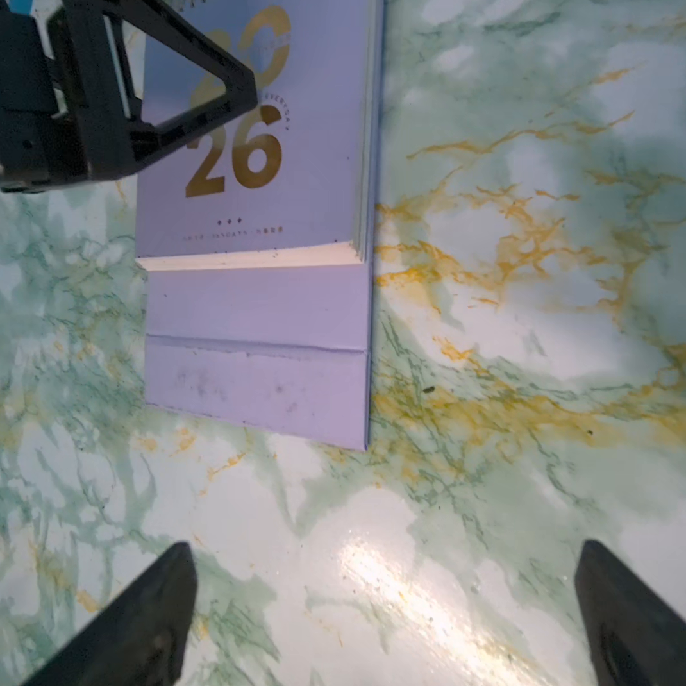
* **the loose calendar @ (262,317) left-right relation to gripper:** left
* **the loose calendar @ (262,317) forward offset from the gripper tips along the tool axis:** 12.6 cm
